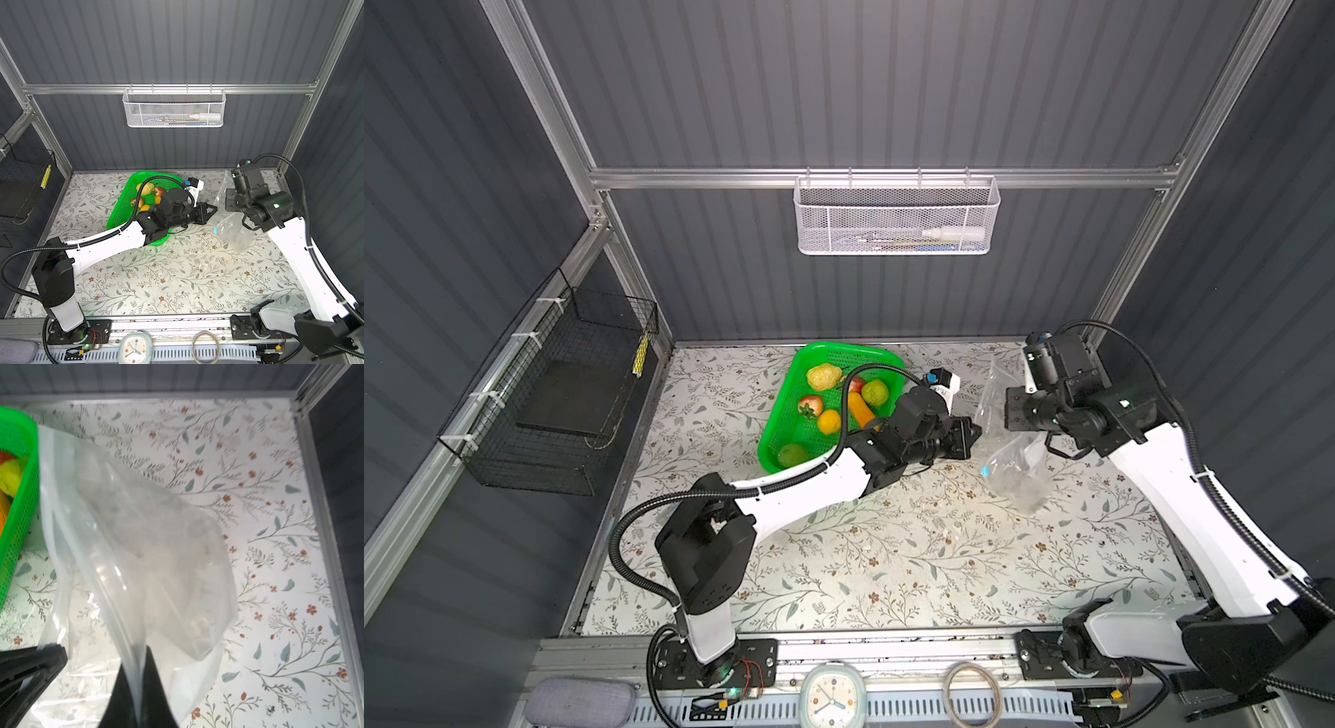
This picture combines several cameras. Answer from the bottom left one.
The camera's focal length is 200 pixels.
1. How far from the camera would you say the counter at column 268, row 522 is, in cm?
It's about 43.4 centimetres away.
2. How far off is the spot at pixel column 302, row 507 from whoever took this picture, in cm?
Close to 45.3 centimetres.
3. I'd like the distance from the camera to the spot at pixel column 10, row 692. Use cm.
I'd say 11.6 centimetres.
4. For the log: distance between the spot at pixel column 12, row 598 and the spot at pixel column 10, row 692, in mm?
About 272 millimetres apart.
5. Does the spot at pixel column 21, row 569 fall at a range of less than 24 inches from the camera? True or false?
true
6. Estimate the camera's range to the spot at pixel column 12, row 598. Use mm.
The camera is 312 millimetres from the spot at pixel column 12, row 598.
